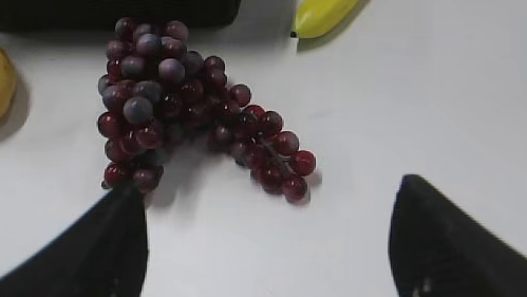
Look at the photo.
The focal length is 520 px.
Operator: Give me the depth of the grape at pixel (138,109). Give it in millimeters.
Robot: I'd say 332 millimeters.
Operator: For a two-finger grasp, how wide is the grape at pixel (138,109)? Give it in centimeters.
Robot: Just about 1.8 centimeters.
